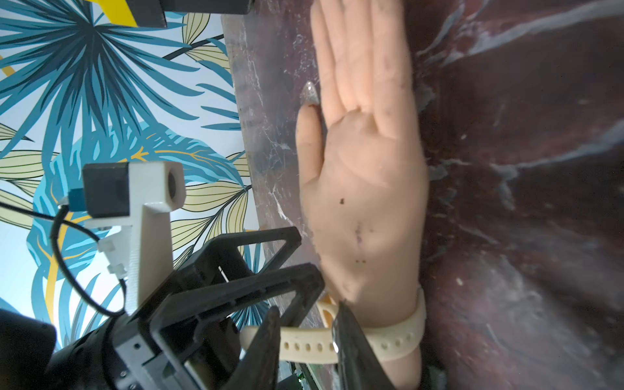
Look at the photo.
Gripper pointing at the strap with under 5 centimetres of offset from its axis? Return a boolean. true
